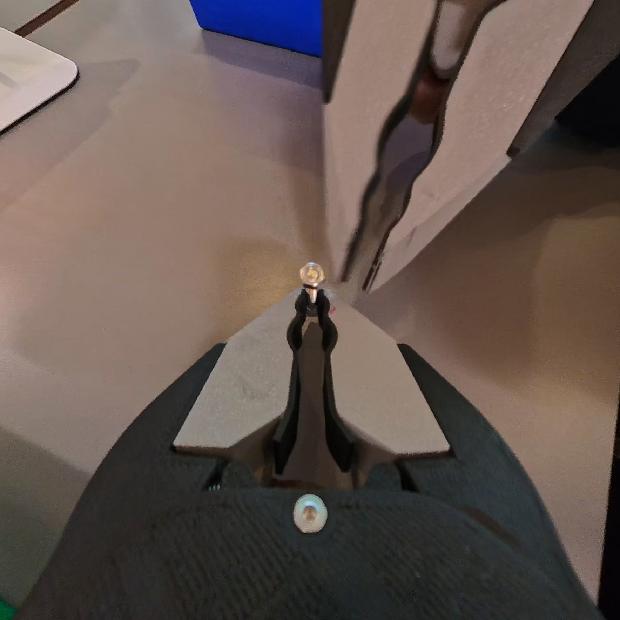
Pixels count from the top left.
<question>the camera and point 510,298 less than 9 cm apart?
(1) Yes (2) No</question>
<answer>(2) No</answer>
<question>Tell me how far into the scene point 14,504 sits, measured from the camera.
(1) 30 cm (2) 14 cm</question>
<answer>(2) 14 cm</answer>
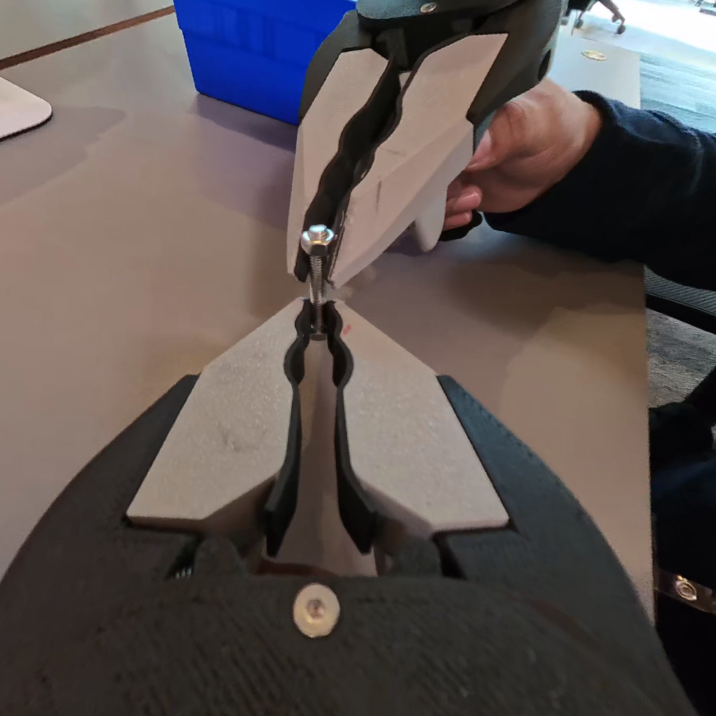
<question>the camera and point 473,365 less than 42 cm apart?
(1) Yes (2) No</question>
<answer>(1) Yes</answer>
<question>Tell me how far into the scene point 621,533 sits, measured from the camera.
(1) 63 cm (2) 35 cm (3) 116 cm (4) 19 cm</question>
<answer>(4) 19 cm</answer>
